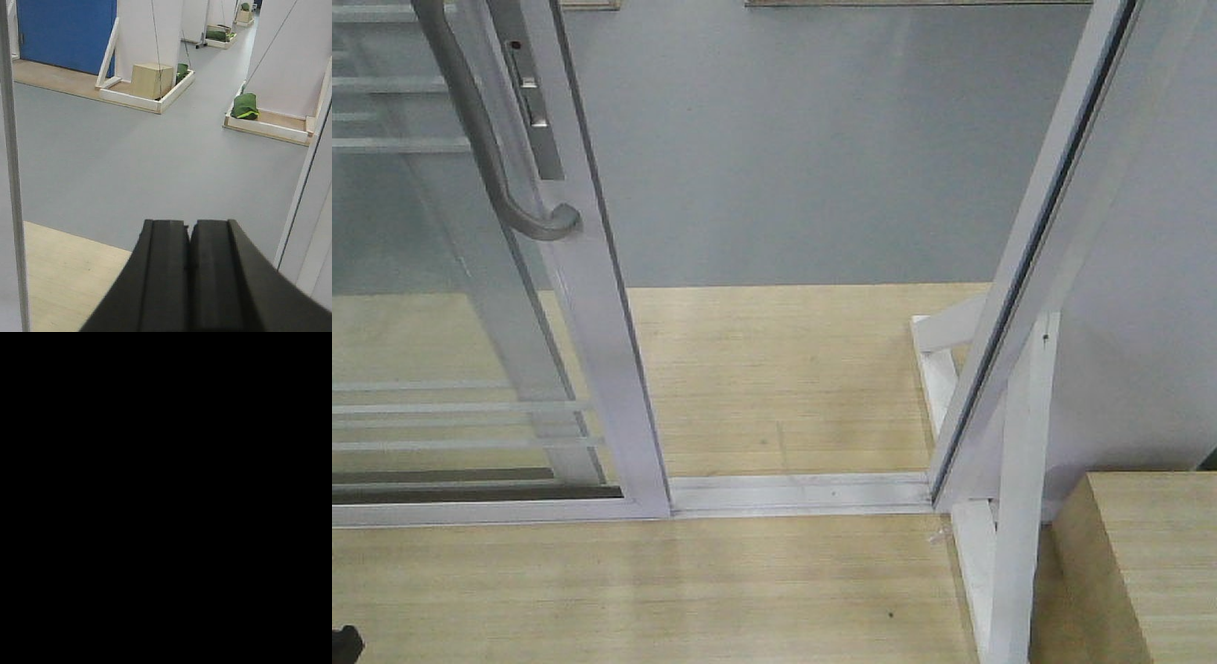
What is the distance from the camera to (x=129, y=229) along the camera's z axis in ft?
5.501

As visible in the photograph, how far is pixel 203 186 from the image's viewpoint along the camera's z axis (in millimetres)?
2057

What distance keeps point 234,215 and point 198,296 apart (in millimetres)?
1826

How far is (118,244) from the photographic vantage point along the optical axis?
1.589m

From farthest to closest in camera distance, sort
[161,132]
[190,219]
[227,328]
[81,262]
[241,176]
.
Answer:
[161,132] → [241,176] → [190,219] → [81,262] → [227,328]

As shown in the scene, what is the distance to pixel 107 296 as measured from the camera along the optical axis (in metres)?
0.087

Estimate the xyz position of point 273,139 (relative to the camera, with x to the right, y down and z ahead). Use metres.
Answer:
(0.803, -0.198, 2.724)

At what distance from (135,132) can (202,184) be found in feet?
2.426

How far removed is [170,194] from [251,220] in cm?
43.7

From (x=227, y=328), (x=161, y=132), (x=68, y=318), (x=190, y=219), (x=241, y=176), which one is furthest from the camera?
(x=161, y=132)

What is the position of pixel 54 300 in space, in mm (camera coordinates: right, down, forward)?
(-376, 456, 1308)

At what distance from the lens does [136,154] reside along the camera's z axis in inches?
90.64

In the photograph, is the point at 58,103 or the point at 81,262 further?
the point at 58,103

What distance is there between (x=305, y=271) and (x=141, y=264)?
0.556 metres

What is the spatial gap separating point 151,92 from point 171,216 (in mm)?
1476

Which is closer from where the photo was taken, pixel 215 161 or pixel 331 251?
pixel 331 251

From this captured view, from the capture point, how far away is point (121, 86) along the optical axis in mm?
3316

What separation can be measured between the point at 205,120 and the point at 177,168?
2.828ft

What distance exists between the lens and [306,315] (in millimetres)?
70

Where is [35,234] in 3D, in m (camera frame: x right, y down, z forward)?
(-0.540, 0.285, 1.597)

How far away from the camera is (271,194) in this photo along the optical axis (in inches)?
81.21

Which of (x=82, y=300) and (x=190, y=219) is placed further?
(x=190, y=219)

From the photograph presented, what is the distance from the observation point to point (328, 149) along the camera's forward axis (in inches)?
19.51
